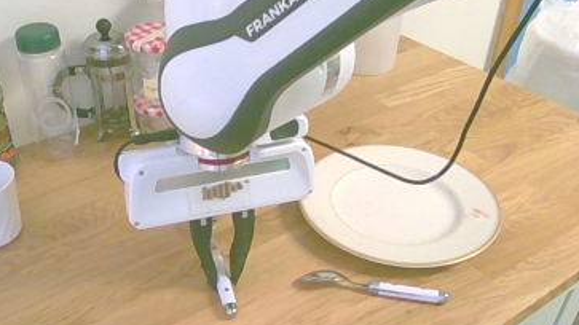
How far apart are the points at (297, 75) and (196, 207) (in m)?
0.261
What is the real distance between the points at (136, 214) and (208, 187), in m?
0.077
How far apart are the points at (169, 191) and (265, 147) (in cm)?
10.5
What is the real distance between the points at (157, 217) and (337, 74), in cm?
23.7
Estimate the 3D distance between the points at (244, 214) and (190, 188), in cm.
7.3
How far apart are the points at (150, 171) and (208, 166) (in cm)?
5.6
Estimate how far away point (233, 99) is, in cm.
43.1
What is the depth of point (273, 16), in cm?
39.4
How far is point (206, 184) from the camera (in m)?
0.631
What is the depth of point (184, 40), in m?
0.446
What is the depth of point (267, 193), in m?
0.655
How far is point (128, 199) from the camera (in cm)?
61.8
